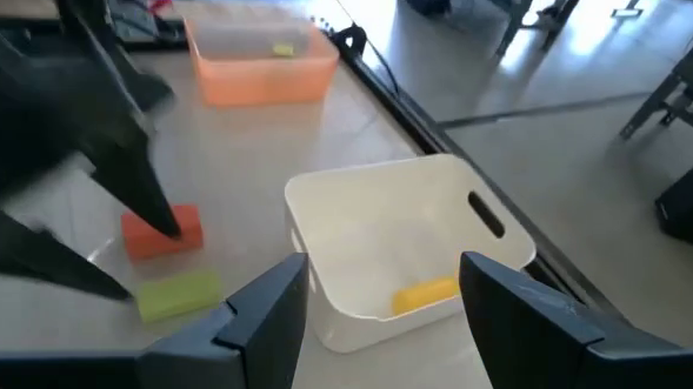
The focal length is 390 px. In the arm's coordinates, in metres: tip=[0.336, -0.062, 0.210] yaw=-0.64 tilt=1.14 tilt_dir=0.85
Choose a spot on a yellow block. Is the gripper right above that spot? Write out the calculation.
Yellow block: at (178, 294)
Spot straight below the gripper: below the image
Gap right in the image ≈ -0.116 m
Gap up in the image ≈ 0.096 m
Image right, in the arm's axes = (cos(yaw), sin(yaw)) = (cos(-0.64), sin(-0.64)) = (0.802, -0.597)
Image up, in the arm's axes = (-sin(yaw), cos(yaw)) = (0.597, 0.802)
Move = gap right · image right + gap up · image up = -0.116 · (0.802, -0.597) + 0.096 · (0.597, 0.802) = (-0.036, 0.146) m
New position = tip + move = (0.336, -0.062) + (-0.036, 0.146) = (0.300, 0.084) m
Length of the move = √((-0.036)² + 0.146²) = 0.150 m
Lined up (within 0.02 m)? 0.150 ≥ 0.02, so no
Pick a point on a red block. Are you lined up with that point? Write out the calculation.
Red block: at (146, 243)
Spot straight below the gripper: below the image
Gap right in the image ≈ -0.156 m
Gap up in the image ≈ 0.139 m
Image right, in the arm's axes = (cos(yaw), sin(yaw)) = (cos(-0.64), sin(-0.64)) = (0.802, -0.597)
Image up, in the arm's axes = (-sin(yaw), cos(yaw)) = (0.597, 0.802)
Move = gap right · image right + gap up · image up = -0.156 · (0.802, -0.597) + 0.139 · (0.597, 0.802) = (-0.042, 0.205) m
New position = tip + move = (0.336, -0.062) + (-0.042, 0.205) = (0.294, 0.143) m
Length of the move = √((-0.042)² + 0.205²) = 0.209 m
Lined up (within 0.02 m)? 0.209 ≥ 0.02, so no
